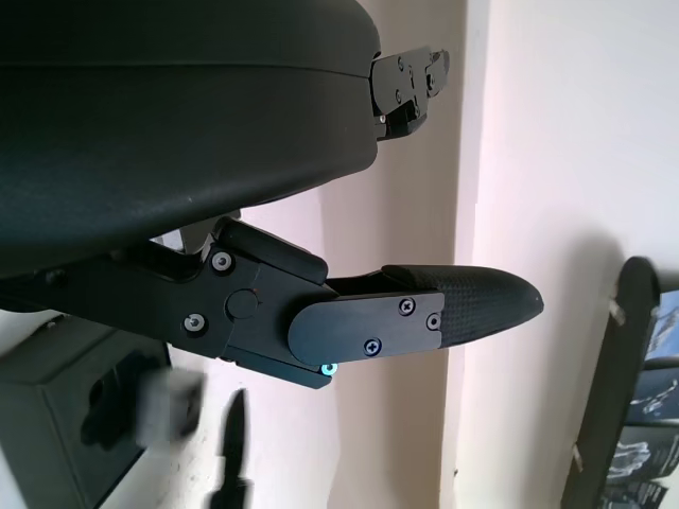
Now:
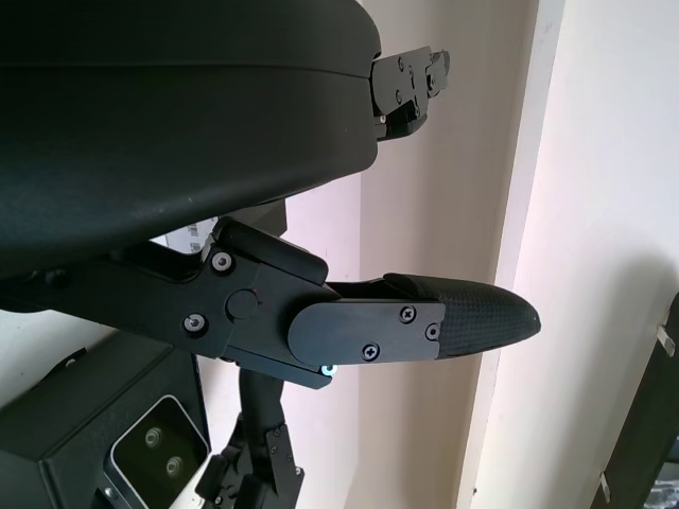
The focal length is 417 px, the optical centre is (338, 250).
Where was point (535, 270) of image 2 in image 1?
[494, 254]
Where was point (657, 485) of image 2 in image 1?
[621, 448]
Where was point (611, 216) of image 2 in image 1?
[557, 199]
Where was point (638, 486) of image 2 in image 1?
[604, 449]
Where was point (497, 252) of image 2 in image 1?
[455, 238]
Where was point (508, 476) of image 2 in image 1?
[489, 456]
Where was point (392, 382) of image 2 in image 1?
[372, 371]
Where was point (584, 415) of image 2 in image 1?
[552, 390]
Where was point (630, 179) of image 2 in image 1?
[570, 164]
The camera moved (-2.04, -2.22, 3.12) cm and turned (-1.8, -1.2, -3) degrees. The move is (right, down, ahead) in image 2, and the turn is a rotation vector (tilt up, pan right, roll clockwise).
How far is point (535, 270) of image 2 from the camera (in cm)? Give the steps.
In image 1: (494, 254)
Lens distortion: small
Corrected for the turn = (494, 254) rotated by (1.8, 1.2, 3) degrees = (504, 249)
Shift in x = 504 − 535 = -31 px
Pixels from centre = 504 − 338 = 166 px
Depth = (focal length × move right − pixels from centre × move ahead) / shift = (417 × (-2.04) − 166 × 3.12) / (-31) = (-850.68 − 517.92) / (-31) = -1368.6 / (-31) = 44.1 cm
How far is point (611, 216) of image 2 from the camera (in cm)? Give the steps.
In image 1: (557, 199)
Lens distortion: small
Corrected for the turn = (557, 199) rotated by (1.8, 1.2, 3) degrees = (572, 197)
Shift in x = 572 − 611 = -39 px
Pixels from centre = 572 − 338 = 234 px
Depth = (focal length × move right − pixels from centre × move ahead) / shift = (417 × (-2.04) − 234 × 3.12) / (-39) = (-850.68 − 730.08) / (-39) = -1580.76 / (-39) = 40.5 cm
